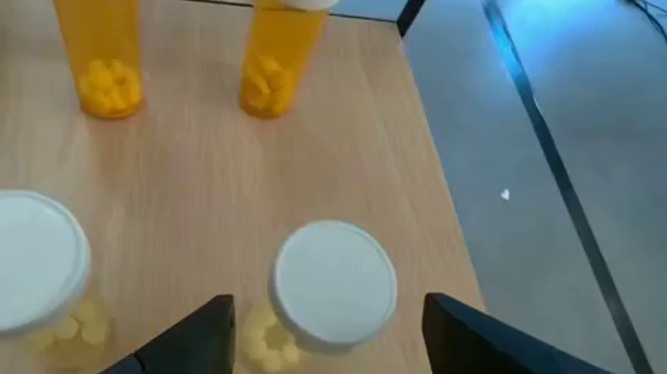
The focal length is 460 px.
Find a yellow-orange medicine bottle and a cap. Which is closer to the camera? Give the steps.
Yellow-orange medicine bottle: at (94, 3), depth ≈ 11.9 cm
Cap: at (0, 270), depth ≈ 7.6 cm
Comparison: 7.6 < 11.9
Answer: cap
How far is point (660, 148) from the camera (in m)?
1.882
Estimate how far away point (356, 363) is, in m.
0.154
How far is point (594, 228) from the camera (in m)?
1.595
